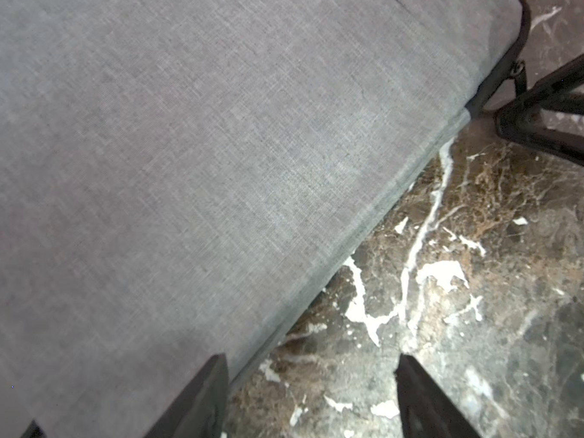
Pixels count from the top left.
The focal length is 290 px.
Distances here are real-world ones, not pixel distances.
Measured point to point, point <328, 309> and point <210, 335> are 6.1 centimetres apart.
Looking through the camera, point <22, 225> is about 12.5 centimetres away.
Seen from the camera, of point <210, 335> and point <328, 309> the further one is point <328, 309>.
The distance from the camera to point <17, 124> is 13.2 centimetres.
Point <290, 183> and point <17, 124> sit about 12.0 centimetres from each other.
